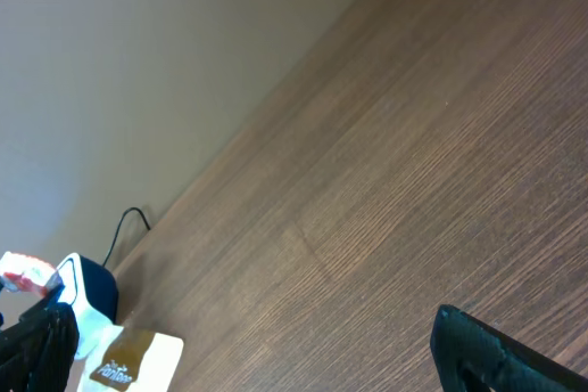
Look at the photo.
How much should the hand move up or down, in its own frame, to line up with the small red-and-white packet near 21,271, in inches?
Down: 7.9 inches
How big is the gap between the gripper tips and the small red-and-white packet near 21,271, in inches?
17.4 inches
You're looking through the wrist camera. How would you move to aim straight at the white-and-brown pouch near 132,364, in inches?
Left: 5.2 inches; down: 10.3 inches
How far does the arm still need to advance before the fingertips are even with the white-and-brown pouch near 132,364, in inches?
8.0 inches
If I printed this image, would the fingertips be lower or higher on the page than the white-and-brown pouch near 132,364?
Higher
